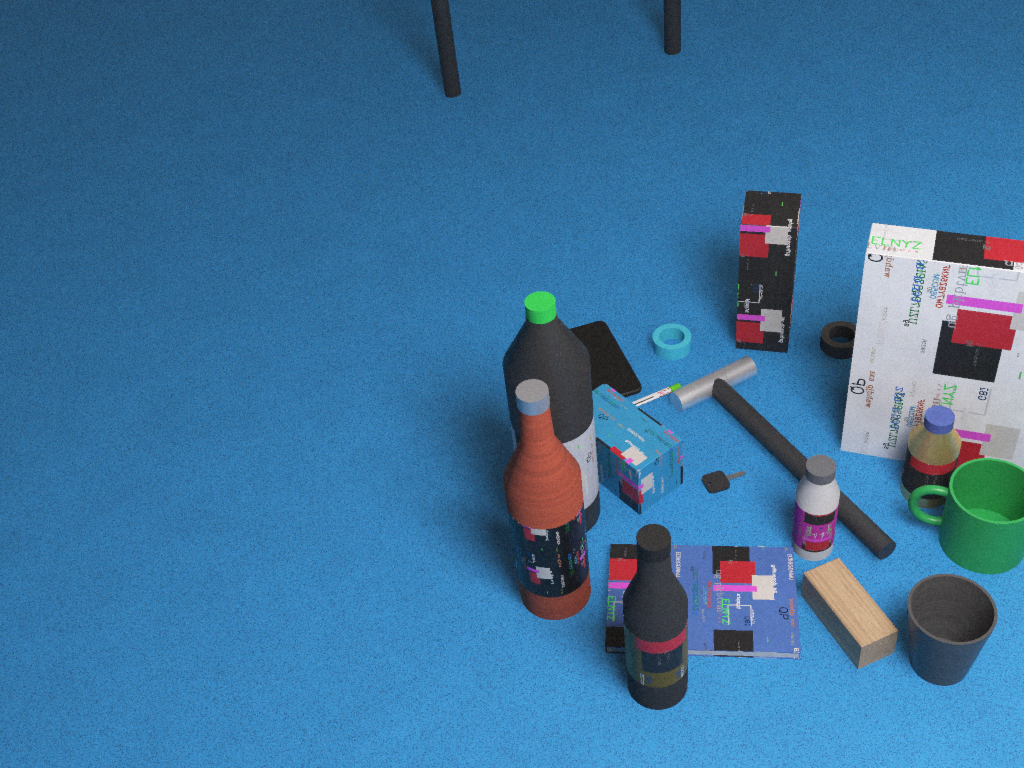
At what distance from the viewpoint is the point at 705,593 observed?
1.304m

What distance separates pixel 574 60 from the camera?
212.7 cm

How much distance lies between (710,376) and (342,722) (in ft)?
1.961

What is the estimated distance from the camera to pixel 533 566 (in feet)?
4.115

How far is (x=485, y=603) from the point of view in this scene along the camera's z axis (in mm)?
1336

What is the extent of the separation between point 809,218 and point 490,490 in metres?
0.645

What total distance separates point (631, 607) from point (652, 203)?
83.0cm

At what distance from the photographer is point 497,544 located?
4.565ft

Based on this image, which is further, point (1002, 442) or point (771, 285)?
point (771, 285)

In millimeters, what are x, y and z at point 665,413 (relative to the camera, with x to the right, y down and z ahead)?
(185, 36, 1511)

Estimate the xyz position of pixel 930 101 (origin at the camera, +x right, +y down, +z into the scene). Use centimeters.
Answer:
(64.8, -43.7, 193.6)

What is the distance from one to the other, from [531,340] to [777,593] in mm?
373

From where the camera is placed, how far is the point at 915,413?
136.6 cm

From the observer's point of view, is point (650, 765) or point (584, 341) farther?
point (584, 341)

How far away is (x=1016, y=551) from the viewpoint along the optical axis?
128.2 cm

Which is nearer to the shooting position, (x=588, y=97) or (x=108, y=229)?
(x=108, y=229)

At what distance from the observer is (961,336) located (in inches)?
50.17

